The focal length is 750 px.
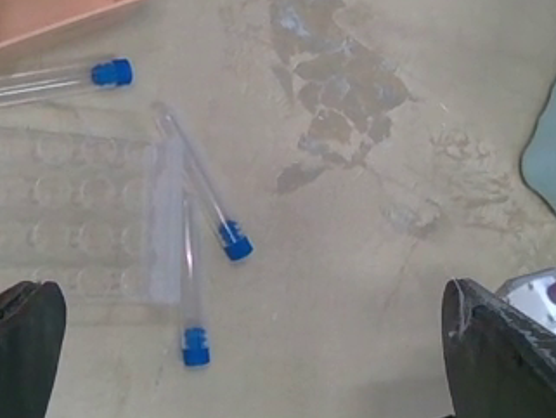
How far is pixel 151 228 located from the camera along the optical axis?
0.365 meters

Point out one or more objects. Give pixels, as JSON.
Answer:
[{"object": "clear tube rack", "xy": [2, 209]}]

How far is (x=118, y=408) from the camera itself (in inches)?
13.83

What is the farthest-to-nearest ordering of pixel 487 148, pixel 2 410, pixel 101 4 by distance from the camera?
pixel 487 148
pixel 101 4
pixel 2 410

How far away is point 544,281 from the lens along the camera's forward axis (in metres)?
0.301

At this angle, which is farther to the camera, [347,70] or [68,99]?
[347,70]

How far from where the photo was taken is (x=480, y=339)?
121 mm

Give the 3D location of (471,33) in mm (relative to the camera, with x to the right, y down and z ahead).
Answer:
(131, -118, 496)

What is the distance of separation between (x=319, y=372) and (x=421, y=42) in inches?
8.48

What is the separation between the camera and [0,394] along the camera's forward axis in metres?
0.117

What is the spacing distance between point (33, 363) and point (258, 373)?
0.881ft

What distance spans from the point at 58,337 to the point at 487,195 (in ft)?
1.283

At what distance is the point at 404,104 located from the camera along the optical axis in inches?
18.08

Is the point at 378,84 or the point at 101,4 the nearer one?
the point at 101,4

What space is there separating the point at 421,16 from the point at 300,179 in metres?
0.146

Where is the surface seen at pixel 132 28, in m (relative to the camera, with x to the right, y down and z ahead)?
(-0.073, -0.090, 0.368)

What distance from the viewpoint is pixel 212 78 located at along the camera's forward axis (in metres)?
0.390

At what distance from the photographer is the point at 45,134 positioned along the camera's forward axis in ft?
1.123
